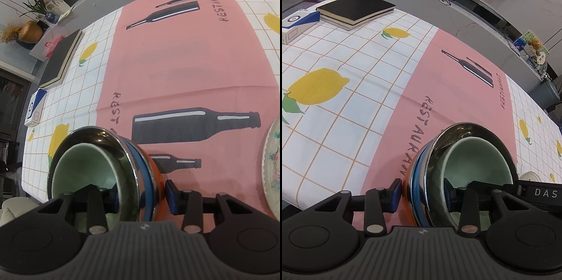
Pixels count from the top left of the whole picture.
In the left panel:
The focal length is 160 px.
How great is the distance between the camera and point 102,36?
375 mm

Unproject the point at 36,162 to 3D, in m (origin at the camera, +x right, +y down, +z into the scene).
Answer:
(-0.315, 0.067, 0.413)

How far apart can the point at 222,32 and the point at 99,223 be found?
0.299m

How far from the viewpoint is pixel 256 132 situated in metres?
0.154

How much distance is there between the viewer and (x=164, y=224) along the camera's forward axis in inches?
2.27

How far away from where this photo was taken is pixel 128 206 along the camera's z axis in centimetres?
10.4

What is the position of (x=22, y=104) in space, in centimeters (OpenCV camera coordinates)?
(-181.1, -55.9, 196.6)

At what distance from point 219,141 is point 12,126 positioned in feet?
8.609

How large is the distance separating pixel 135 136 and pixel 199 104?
10.3 cm

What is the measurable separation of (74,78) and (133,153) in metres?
0.363

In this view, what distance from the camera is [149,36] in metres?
0.279

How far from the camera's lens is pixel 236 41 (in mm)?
184

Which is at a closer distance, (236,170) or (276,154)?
(276,154)

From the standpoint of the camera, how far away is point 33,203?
854 mm

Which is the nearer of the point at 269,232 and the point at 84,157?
the point at 269,232

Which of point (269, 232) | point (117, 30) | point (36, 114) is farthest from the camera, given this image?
point (36, 114)

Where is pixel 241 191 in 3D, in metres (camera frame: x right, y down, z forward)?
(0.115, 0.058, 0.150)

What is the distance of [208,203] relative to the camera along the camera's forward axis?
3.34 inches

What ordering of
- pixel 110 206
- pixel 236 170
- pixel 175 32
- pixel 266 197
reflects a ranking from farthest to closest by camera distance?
pixel 175 32
pixel 236 170
pixel 266 197
pixel 110 206

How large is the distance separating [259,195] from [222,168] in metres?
0.058

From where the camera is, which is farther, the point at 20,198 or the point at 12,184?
the point at 12,184

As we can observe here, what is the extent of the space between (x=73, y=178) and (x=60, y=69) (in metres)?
0.401

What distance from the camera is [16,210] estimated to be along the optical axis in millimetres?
686
